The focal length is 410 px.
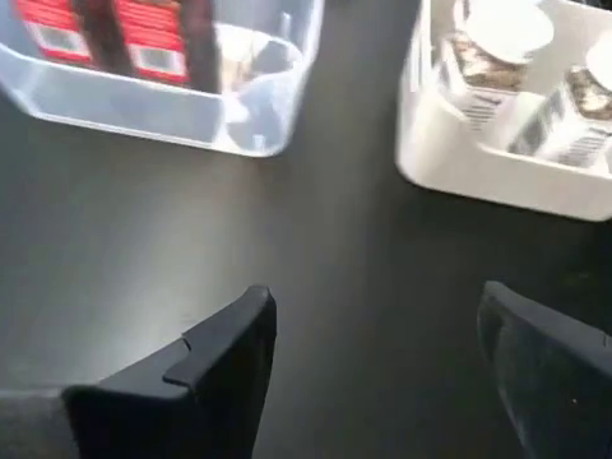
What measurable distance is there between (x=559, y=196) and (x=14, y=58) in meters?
0.339

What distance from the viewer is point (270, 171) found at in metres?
0.286

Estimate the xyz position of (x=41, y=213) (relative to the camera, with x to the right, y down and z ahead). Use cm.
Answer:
(-15.4, -0.9, 25.3)

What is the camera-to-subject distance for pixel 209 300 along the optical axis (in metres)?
0.241

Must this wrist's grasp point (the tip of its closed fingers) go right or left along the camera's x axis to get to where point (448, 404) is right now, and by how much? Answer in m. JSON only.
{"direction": "right", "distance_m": 0.063}

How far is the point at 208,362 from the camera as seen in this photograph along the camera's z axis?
0.066 metres

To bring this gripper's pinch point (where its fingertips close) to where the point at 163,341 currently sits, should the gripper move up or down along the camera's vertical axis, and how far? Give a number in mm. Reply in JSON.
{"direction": "down", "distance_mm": 40}

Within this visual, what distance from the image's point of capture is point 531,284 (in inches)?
10.71

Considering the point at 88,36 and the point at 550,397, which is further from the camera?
the point at 88,36

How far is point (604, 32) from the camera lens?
0.963 ft

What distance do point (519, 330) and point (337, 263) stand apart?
0.598 ft

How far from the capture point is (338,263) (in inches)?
10.33

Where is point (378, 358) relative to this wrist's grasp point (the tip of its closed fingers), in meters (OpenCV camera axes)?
(0.024, 0.055, 0.129)

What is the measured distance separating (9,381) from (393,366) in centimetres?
19.7

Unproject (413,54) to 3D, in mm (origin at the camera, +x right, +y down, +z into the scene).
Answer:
(77, -125, 290)

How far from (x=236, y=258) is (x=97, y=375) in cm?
9.4

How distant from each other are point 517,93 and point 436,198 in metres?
0.090

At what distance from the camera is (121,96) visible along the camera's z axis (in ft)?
0.808

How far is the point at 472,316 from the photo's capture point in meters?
0.256

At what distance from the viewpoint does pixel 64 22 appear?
0.261 m

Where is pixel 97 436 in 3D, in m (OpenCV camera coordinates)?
(-0.020, 0.020, 0.041)

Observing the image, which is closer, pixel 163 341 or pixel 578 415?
pixel 578 415

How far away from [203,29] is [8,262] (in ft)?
0.602

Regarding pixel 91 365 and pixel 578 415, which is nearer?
pixel 578 415

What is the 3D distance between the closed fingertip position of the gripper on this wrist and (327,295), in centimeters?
14.5
